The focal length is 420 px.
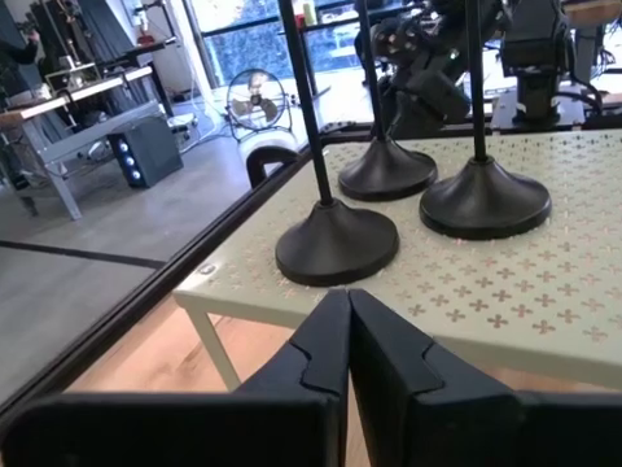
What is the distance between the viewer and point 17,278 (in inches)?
107.34

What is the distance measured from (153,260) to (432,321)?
258.5cm

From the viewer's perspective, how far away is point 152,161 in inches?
145.43

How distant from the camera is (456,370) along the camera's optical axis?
2.53 inches

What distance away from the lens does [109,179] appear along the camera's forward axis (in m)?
4.14

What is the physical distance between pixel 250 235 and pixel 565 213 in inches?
7.17

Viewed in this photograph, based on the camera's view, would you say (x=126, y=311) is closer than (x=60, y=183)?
Yes

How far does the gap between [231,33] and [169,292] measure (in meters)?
4.93

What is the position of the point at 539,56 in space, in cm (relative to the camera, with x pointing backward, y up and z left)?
(-60.7, 25.7, -33.3)

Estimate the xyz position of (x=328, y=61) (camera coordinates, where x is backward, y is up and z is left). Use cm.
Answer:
(-484.6, 197.9, -20.1)

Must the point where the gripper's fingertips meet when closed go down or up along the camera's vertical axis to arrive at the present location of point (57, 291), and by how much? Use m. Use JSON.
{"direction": "down", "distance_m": 0.322}

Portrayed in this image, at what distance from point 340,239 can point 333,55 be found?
5.01 m

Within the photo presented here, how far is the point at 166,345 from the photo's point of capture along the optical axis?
0.43 metres

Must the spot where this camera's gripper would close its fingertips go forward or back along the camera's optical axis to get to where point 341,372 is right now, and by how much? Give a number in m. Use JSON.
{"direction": "back", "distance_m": 0.045}

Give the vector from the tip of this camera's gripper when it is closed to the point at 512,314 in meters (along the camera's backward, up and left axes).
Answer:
(-0.058, -0.012, -0.071)

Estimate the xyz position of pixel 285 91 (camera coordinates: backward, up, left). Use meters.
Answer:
(-4.145, 1.398, 0.249)

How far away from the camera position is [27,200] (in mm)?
3705

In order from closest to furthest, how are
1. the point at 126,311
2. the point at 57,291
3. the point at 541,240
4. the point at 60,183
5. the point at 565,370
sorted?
the point at 565,370 → the point at 541,240 → the point at 126,311 → the point at 57,291 → the point at 60,183

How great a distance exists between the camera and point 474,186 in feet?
0.74

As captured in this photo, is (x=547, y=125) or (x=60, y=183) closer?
(x=547, y=125)

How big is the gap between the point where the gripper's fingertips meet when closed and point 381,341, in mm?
34

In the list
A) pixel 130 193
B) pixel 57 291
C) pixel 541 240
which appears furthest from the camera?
pixel 130 193

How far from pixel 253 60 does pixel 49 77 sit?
2.12 metres

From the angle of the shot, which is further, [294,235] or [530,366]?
[294,235]

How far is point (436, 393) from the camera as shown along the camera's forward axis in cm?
5.7

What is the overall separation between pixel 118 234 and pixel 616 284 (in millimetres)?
3210

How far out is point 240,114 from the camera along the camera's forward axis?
4.35 metres
